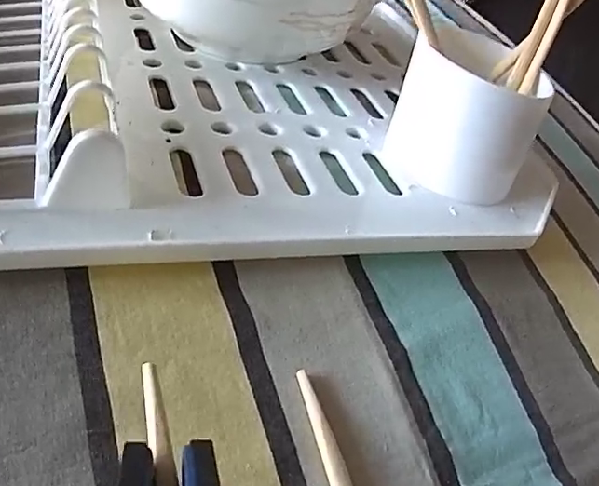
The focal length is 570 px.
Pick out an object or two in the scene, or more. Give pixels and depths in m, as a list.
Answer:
- white cup (467,128): 0.236 m

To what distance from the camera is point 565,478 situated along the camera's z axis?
0.184m

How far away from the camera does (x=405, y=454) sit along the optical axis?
0.171 meters

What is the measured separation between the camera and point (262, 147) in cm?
25.3

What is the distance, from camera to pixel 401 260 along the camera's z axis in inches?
9.26

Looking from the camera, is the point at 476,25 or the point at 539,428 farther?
the point at 476,25

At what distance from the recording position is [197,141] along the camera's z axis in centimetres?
24.4

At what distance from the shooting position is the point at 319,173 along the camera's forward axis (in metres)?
0.248

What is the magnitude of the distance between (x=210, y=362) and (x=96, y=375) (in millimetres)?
36

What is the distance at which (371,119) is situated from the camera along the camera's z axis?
0.299 metres

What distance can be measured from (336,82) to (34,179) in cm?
18.6

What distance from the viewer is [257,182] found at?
23.3 centimetres

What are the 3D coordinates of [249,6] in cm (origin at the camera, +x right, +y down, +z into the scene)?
(-1.9, -11.3, 25.8)

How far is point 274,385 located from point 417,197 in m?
0.118

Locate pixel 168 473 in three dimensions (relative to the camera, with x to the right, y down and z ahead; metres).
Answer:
(-0.028, 0.051, 0.118)

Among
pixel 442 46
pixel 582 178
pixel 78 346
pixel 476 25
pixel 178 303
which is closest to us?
pixel 78 346

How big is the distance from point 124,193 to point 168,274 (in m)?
0.032

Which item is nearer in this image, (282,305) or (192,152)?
(282,305)
